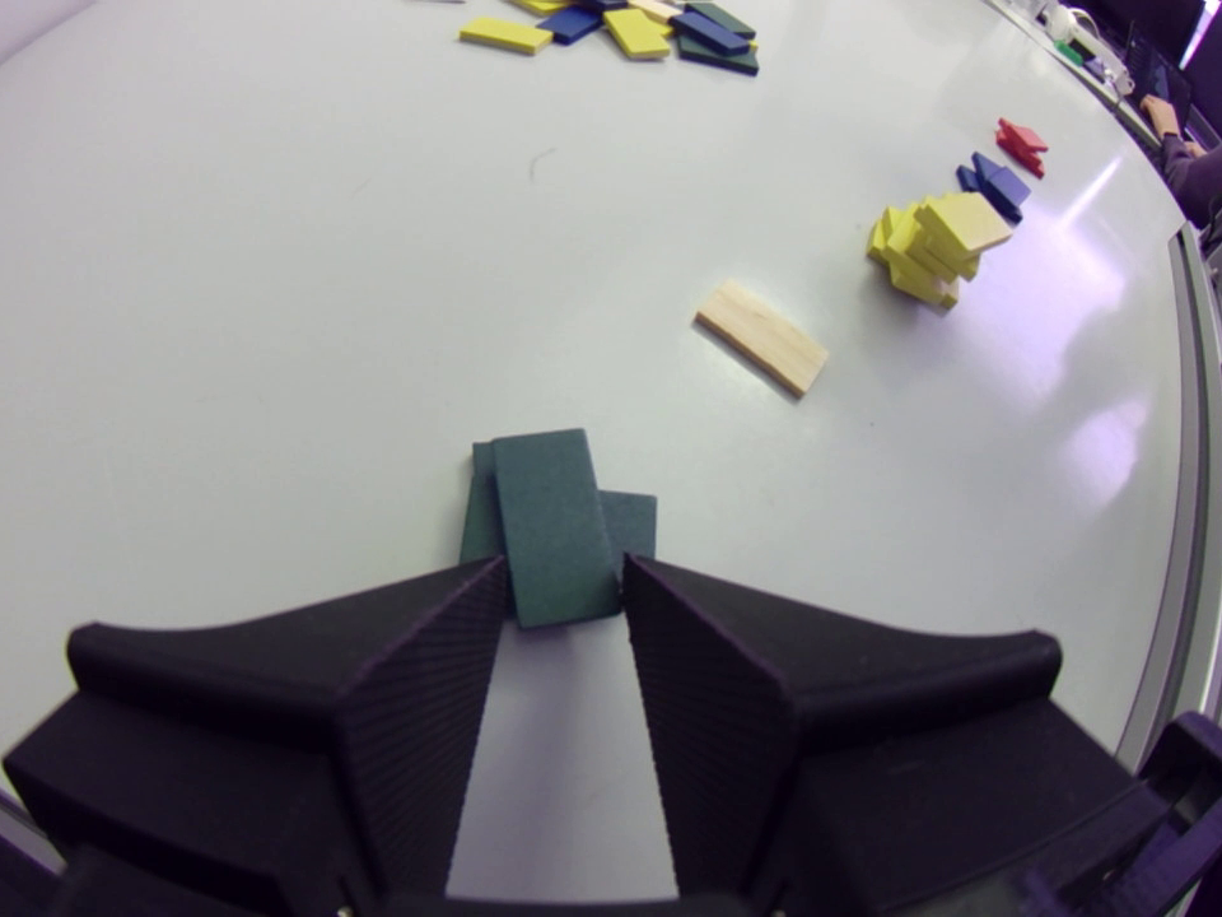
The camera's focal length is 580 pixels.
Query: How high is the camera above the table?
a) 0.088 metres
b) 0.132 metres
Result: b
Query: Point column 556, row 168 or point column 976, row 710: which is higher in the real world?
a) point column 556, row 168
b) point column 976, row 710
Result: b
